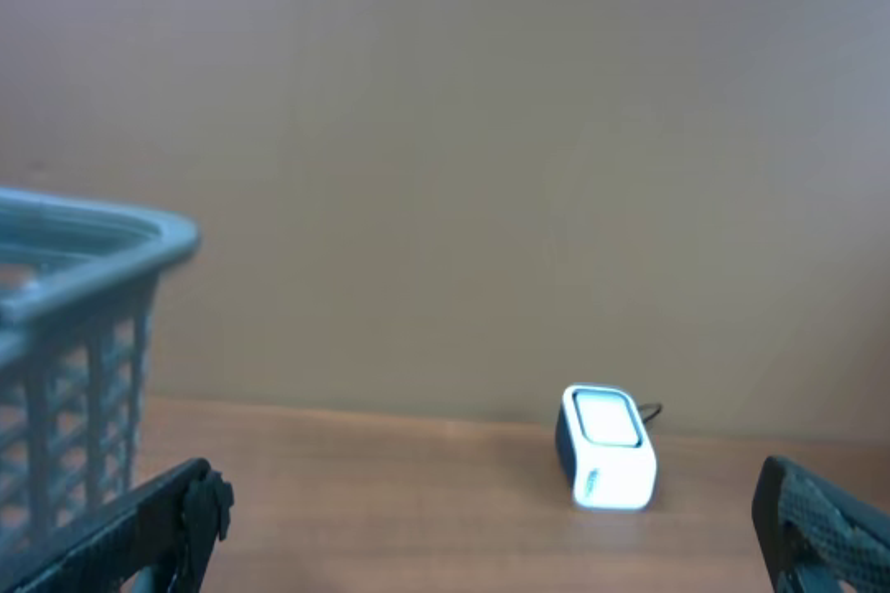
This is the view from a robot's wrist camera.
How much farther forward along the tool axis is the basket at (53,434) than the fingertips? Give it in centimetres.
9.9 centimetres from the fingertips.

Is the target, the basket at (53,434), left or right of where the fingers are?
My answer: left.

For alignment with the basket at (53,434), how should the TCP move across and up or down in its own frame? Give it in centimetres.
The gripper should go 17.8 centimetres to the left and 7.4 centimetres down.

